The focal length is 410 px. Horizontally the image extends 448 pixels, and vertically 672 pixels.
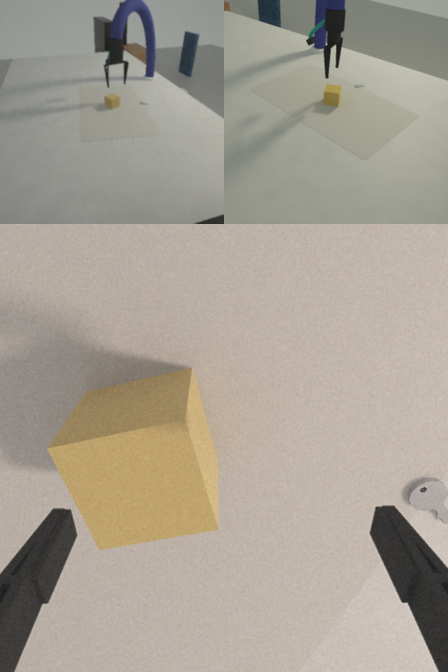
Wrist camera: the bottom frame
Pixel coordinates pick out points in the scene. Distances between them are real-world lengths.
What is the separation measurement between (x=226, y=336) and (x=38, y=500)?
157 mm

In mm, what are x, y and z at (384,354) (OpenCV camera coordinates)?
(81, -48, 211)

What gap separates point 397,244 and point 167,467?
142mm

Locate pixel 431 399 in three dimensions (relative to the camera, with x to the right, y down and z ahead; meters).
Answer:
(0.112, -0.026, 0.224)

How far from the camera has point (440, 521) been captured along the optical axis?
10.65 inches

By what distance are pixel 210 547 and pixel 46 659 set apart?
0.19 metres

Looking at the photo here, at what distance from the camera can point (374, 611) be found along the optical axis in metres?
0.32

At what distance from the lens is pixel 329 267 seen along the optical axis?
18.9 centimetres

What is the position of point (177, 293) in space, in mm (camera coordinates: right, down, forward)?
(-22, -73, 193)

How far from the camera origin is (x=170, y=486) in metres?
0.18

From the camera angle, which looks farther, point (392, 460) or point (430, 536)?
point (430, 536)

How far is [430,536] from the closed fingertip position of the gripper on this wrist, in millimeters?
206

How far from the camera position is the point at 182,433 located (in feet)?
0.54

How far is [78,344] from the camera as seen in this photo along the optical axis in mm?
204

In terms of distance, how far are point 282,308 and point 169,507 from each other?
0.11 m

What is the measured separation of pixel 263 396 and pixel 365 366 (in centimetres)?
5.4

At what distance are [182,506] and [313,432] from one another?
0.303 feet

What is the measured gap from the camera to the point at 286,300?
19.6 centimetres

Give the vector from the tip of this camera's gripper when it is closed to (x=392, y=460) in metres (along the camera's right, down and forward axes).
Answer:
(0.100, -0.015, 0.116)

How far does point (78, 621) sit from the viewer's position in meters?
0.32

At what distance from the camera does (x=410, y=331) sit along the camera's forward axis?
0.20 m
